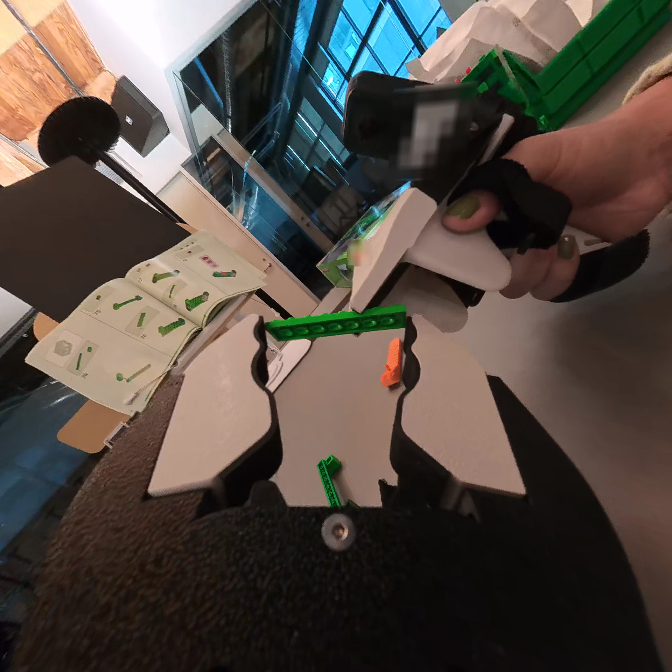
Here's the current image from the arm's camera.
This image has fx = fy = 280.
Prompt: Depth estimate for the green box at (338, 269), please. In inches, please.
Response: approx. 23.2 inches

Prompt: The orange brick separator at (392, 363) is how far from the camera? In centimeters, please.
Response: approx. 29.1 centimeters

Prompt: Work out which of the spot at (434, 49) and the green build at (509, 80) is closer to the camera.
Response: the green build at (509, 80)

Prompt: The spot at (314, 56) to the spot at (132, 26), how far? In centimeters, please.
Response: approx. 315.8 centimeters

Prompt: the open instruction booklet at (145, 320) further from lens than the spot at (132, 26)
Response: no

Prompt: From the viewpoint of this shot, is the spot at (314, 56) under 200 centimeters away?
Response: no

